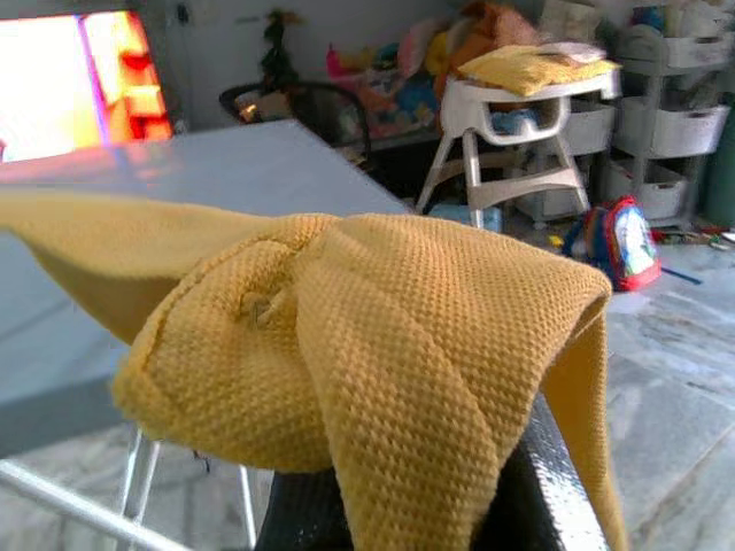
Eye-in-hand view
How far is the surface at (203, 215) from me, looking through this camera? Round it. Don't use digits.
Twelve centimetres.

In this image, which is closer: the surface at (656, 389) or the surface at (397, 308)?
The surface at (397, 308).

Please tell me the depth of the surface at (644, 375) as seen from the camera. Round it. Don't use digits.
One hundred twenty centimetres.

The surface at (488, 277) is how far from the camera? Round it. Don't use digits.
Seven centimetres.

